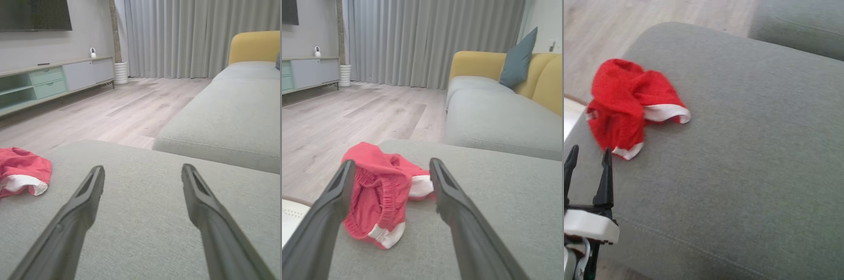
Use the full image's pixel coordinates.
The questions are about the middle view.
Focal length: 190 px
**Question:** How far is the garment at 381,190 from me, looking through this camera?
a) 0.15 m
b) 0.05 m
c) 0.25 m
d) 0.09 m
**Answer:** c) 0.25 m

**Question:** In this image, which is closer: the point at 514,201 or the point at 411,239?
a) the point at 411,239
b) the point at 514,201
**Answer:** a) the point at 411,239

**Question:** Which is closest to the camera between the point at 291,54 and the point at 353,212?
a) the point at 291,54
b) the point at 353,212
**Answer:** b) the point at 353,212

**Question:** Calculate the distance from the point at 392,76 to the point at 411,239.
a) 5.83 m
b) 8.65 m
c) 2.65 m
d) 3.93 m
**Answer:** d) 3.93 m

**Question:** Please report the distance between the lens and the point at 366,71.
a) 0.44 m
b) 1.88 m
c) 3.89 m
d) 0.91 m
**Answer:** c) 3.89 m

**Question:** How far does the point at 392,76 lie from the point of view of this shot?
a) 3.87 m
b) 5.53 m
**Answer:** a) 3.87 m

